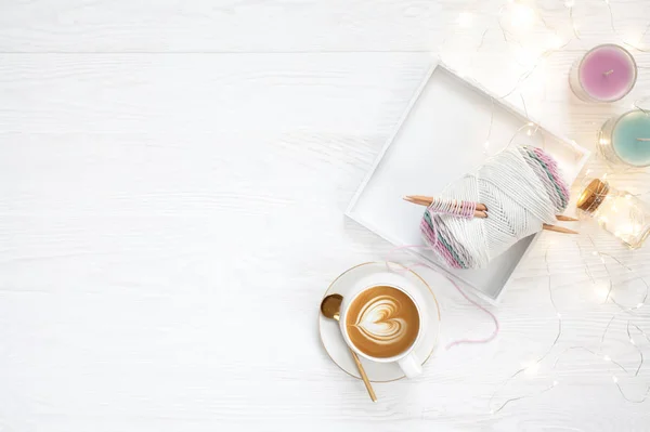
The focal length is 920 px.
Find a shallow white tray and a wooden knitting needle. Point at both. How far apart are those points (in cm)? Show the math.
Shallow white tray: at (443, 160), depth ≈ 113.4 cm
Wooden knitting needle: at (484, 214), depth ≈ 105.6 cm
Difference in the image plane ≈ 7.7 cm
Depth difference = 113.4 − 105.6 = 7.8 cm
Total distance = √(difference in the image plane² + depth difference²) = √(7.7² + 7.8²) = 11.0 cm
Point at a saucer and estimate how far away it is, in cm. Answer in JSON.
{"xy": [337, 338], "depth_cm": 114.3}
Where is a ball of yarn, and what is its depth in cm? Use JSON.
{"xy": [506, 203], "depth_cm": 104.9}
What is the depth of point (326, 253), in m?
1.17
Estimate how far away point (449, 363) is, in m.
1.16
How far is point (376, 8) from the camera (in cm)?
117.3
